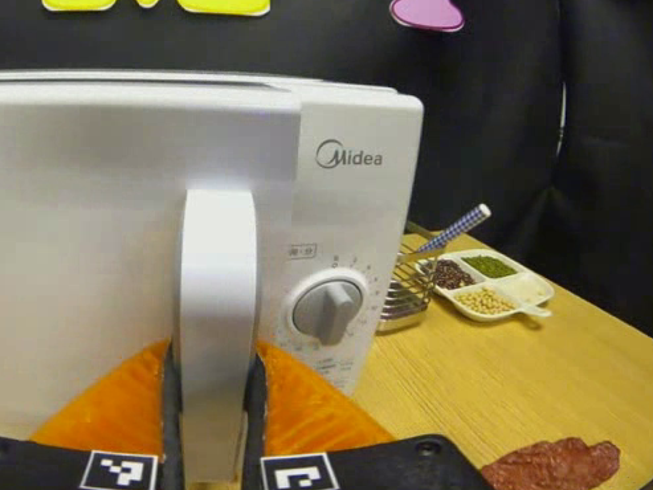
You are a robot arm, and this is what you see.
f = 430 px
Please tell me whether the light wooden desk near (x=546, y=370) or pixel (x=443, y=8) is farther from the camera.
(A) pixel (x=443, y=8)
(B) the light wooden desk near (x=546, y=370)
A
Depth of pixel (x=137, y=60) from the viewer?
(A) 18.8 inches
(B) 12.5 inches
A
Camera distance of the white box-shaped microwave oven near (x=3, y=236)?
(A) 4.5 inches
(B) 8.9 inches
A
please estimate depth for pixel (x=70, y=227)
(A) 2.4 inches
(B) 3.3 inches
(C) 4.7 inches
(D) 1.7 inches
C
camera to pixel (x=240, y=253) distance pls
(A) 4.7 inches
(B) 9.3 inches
(C) 2.4 inches
A
If I'm looking through this camera, how far away is pixel (x=217, y=194)?
(A) 2.8 inches
(B) 5.1 inches
B
Please tell me the depth of pixel (x=7, y=351) as seen from the camera.
(A) 5.4 inches
(B) 3.6 inches
A
